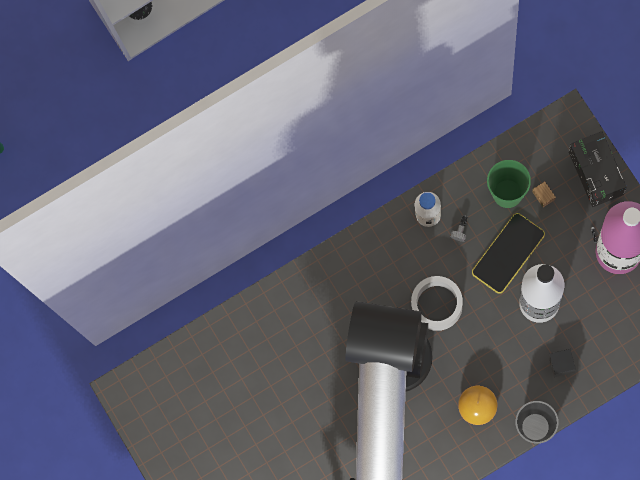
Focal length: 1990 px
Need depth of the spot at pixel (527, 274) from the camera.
11.8 ft
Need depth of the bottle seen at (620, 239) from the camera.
11.6 ft
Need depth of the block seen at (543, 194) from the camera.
12.4 ft
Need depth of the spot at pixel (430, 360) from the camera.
12.2 ft
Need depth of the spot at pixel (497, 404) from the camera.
12.3 ft
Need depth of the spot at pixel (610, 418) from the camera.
14.5 ft
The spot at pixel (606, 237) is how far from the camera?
11.7 ft
